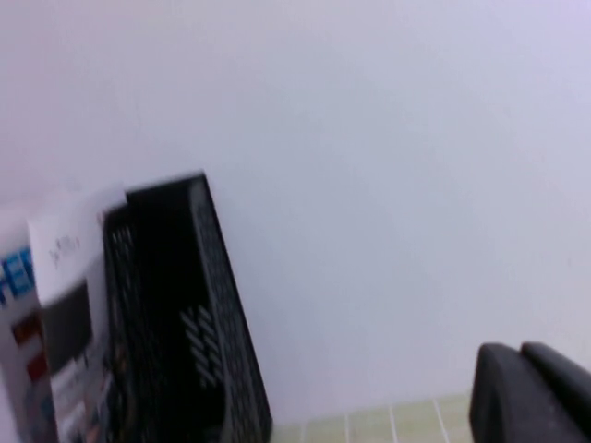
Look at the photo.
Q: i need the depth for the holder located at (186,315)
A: ~581 mm
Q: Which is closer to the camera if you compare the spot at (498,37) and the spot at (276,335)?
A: the spot at (498,37)
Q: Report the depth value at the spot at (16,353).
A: ~433 mm
